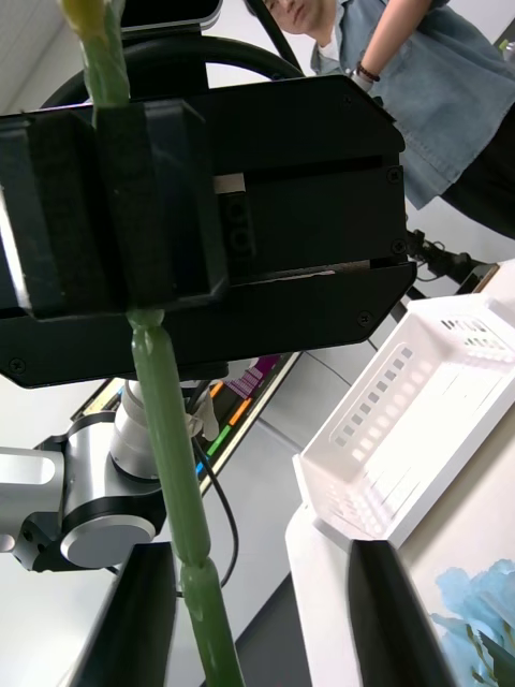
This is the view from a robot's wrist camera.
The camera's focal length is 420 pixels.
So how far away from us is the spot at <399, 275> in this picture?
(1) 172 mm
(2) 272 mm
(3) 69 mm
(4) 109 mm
4
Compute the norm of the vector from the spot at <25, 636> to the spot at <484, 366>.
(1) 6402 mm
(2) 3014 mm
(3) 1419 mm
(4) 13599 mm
2
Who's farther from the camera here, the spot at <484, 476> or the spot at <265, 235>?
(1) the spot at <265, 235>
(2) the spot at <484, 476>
2
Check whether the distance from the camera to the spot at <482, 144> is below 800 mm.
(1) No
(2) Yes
1
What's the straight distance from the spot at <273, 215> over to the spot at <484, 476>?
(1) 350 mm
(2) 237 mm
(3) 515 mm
3
